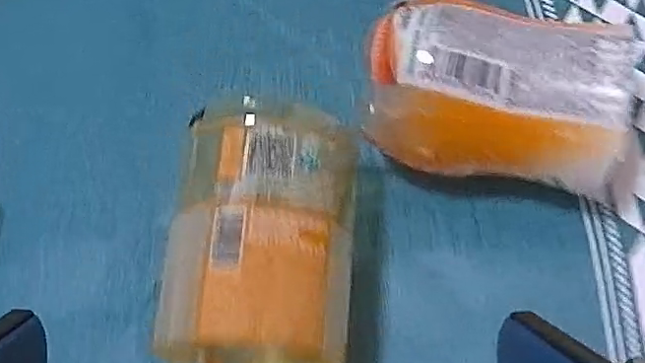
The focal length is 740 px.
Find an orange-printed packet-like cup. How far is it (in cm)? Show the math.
Location: (477, 88)
Edges: (488, 173), (510, 14)
Size in the image = √((510 - 488)² + (173 - 14)²) = 161 px
True size ≈ 5.0 cm
Distance from the camera = focal length × true size / size in the image = 740 × 5.0 / 161 = 23.0 cm
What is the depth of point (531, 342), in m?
0.12
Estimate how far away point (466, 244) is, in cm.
24.7
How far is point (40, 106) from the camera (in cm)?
32.5
